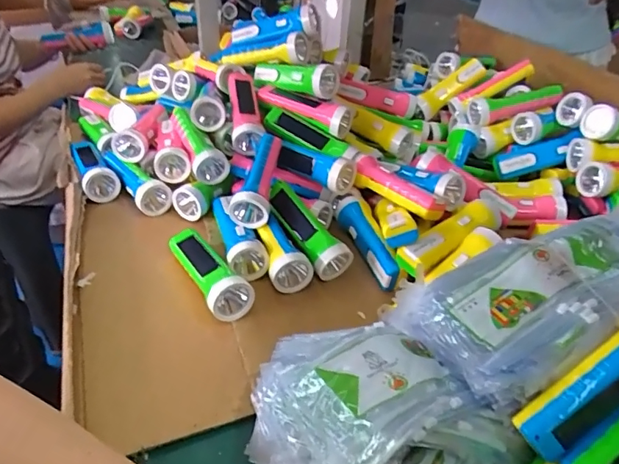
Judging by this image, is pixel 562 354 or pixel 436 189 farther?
pixel 436 189

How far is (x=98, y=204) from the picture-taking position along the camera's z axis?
2.490 ft

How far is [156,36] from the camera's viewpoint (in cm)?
145.1

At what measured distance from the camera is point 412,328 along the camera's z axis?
505 millimetres

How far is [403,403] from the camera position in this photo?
0.414m

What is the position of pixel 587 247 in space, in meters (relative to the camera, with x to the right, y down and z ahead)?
(0.294, 0.017, 0.511)

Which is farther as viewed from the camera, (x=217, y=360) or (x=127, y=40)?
(x=127, y=40)

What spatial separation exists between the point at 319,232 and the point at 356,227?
70 mm

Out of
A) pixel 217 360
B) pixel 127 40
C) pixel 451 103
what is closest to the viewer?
pixel 217 360

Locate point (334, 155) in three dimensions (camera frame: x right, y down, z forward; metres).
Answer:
(0.038, -0.114, 0.720)

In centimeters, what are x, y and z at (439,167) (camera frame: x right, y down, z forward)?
(20.2, -10.1, 75.0)

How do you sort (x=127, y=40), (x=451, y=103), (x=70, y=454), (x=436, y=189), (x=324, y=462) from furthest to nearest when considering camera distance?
(x=127, y=40)
(x=451, y=103)
(x=436, y=189)
(x=324, y=462)
(x=70, y=454)

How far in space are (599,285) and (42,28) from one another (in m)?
1.555

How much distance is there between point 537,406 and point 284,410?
0.217 m

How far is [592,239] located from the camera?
0.517 m

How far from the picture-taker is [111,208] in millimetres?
759

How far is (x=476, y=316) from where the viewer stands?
1.549 ft

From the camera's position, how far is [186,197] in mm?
719

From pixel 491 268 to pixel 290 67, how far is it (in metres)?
0.484

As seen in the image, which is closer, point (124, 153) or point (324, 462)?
point (324, 462)

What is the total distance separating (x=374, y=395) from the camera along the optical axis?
430 millimetres

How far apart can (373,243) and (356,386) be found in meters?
0.264

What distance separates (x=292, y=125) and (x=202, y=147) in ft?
0.493
